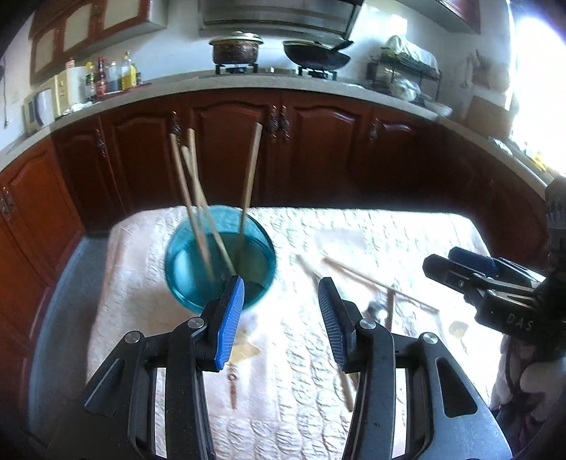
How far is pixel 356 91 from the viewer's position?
0.712 meters

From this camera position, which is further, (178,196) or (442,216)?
(178,196)

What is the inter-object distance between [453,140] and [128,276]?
124.9cm

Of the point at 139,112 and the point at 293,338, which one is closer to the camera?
the point at 293,338

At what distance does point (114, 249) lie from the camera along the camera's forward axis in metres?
0.336

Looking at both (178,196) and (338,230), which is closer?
(338,230)

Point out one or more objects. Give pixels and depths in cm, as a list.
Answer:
- blue cup [183,262]: 23.4 cm

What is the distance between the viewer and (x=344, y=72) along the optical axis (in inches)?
43.06

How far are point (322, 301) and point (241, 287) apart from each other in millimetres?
44

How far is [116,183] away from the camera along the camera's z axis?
2.750 ft

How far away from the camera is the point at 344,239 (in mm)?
394

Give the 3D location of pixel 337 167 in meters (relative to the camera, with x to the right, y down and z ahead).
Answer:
(0.266, -0.296, 0.959)

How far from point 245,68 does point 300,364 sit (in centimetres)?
114.7

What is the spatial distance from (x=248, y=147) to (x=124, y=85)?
0.855m

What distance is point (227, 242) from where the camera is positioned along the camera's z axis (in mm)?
261

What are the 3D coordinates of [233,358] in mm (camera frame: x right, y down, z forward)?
(-61, 165, 247)

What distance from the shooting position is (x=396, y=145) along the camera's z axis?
896 mm

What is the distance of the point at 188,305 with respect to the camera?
0.599 feet
